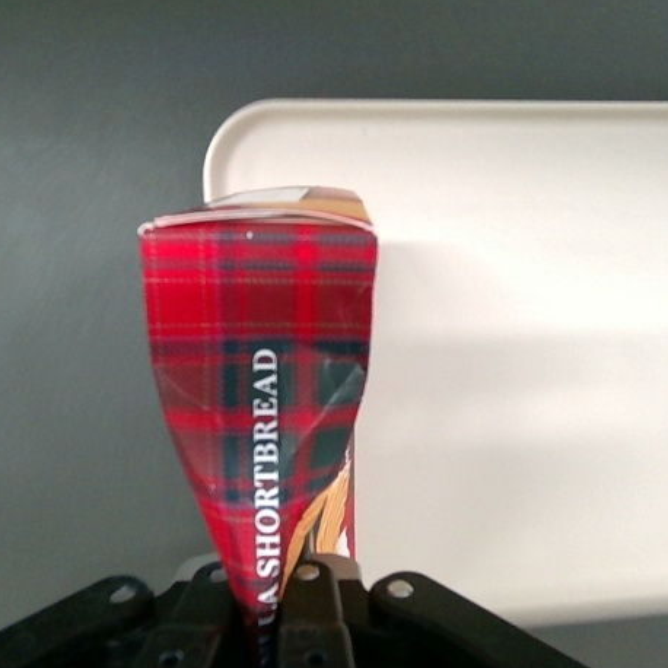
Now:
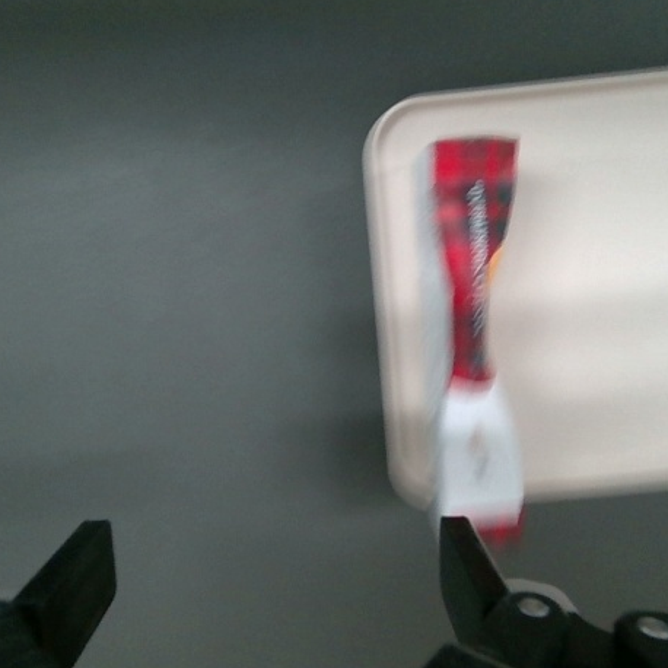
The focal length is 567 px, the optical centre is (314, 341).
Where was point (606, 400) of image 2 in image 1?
[501, 530]
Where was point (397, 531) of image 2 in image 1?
out of view
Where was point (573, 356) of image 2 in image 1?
[462, 471]
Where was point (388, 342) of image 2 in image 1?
hidden
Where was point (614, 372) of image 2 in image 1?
[514, 493]
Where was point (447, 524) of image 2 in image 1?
on the gripper
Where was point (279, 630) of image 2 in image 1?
out of view
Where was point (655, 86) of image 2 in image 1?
[573, 127]
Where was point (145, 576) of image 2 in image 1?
out of view
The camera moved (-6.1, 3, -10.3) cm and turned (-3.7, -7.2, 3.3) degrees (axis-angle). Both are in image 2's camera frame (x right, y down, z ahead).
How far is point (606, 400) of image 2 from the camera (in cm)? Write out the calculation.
Match in image 1: (501, 530)
Lens distortion: small
Corrected for the turn = (501, 530) rotated by (3.7, 7.2, -3.3) degrees = (589, 485)
Shift in y = 485 - 400 = 85 px
Pixels from centre = 485 - 341 = 144 px
Depth = (focal length * move down - pixels from centre * move ahead) / shift = (567 * 3 - 144 * (-10.3)) / 85 = (1701 - (-1483.2)) / 85 = 3184.2 / 85 = 37.5 cm
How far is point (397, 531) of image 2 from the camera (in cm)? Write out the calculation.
Match in image 1: out of view, so can't triangulate
Depth by eye: about 39.0 cm
